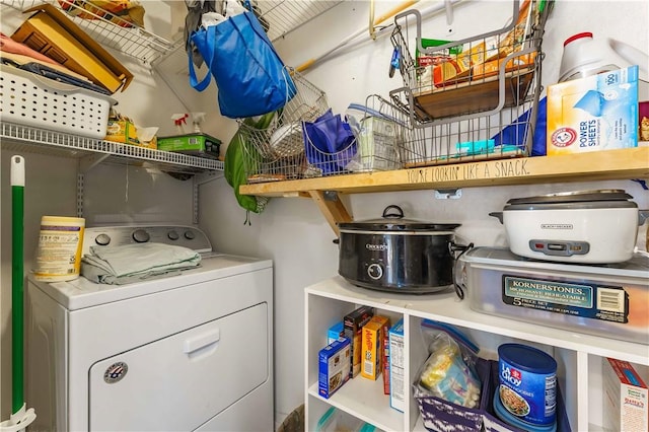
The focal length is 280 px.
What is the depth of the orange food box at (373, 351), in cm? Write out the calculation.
Edge pixels: (378, 314), (367, 379)
Real span ≈ 24.6 cm
Span in the image = sqrt((378 - 367)^2 + (379 - 314)^2) = 66 px
Depth = focal length * real span / span in the image = 280 * 24.6 / 66 = 104.4 cm
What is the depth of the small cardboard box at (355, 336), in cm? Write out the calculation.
Edge pixels: (369, 306), (350, 377)
Real span ≈ 28.5 cm
Span in the image = sqrt((369 - 350)^2 + (377 - 306)^2) = 73 px
Depth = focal length * real span / span in the image = 280 * 28.5 / 73 = 109.3 cm
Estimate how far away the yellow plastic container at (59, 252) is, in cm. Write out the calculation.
Edge pixels: (59, 216), (59, 281)
Real span ≈ 22.8 cm
Span in the image = 281 - 216 = 65 px
Depth = focal length * real span / span in the image = 280 * 22.8 / 65 = 98.2 cm
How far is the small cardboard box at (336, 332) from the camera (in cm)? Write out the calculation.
Edge pixels: (342, 321), (327, 344)
Real span ≈ 10.5 cm
Span in the image = sqrt((342 - 327)^2 + (344 - 321)^2) = 27 px
Depth = focal length * real span / span in the image = 280 * 10.5 / 27 = 108.9 cm
